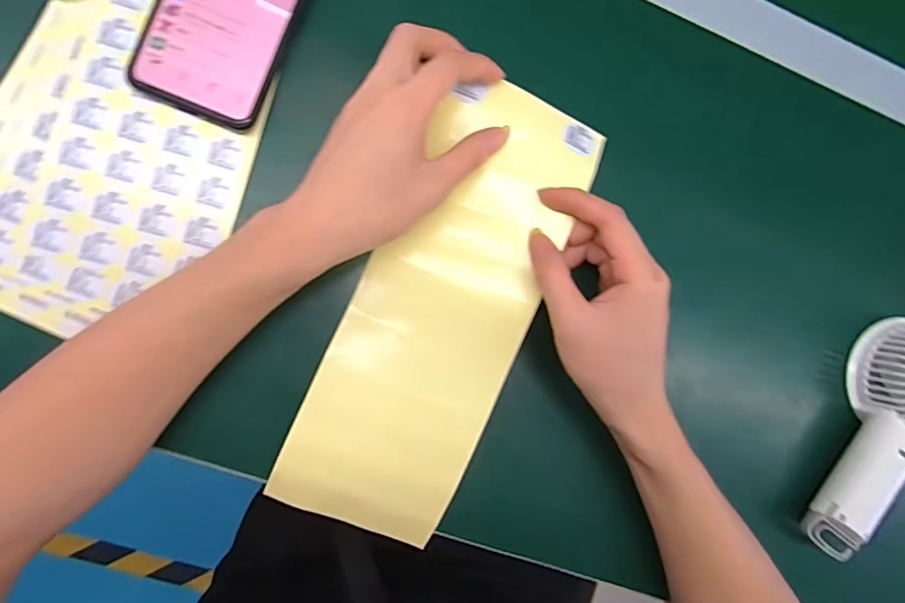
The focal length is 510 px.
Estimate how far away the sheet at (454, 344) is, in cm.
32.1
